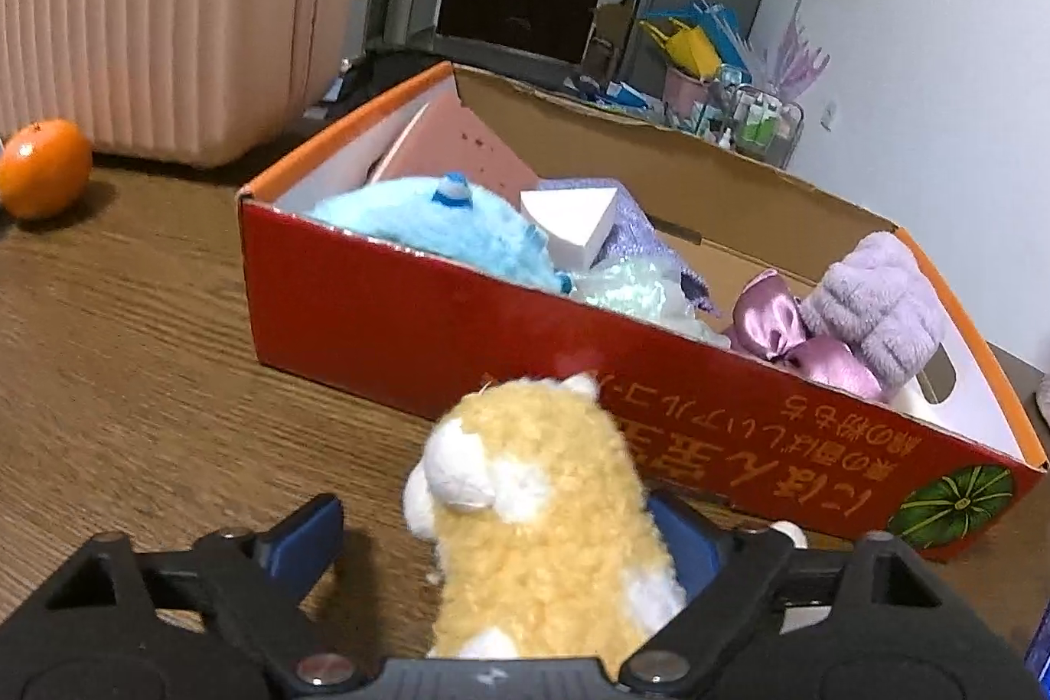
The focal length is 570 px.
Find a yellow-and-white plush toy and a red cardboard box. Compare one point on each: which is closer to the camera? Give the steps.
Yellow-and-white plush toy: at (525, 487), depth ≈ 11.2 cm
Red cardboard box: at (392, 325), depth ≈ 17.5 cm
Compare the depths: 11.2 < 17.5
Answer: yellow-and-white plush toy
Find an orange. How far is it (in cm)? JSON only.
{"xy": [44, 163], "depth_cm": 22.4}
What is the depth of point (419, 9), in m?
3.56
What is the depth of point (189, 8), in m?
0.23
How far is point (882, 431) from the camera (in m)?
0.15
